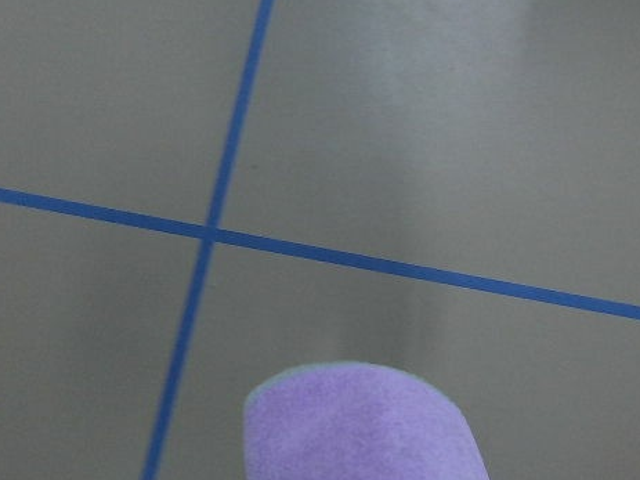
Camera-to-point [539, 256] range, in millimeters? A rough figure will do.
476 millimeters.
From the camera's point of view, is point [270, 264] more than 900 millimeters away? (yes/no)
No.
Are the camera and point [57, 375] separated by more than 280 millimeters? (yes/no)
Yes.
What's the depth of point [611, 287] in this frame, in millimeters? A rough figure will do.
472 millimeters.
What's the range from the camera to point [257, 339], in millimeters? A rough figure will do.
474 millimeters.
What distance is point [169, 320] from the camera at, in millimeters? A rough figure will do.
477 millimeters.
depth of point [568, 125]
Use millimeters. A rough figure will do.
489 millimeters.
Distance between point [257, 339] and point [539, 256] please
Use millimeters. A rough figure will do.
221 millimeters.
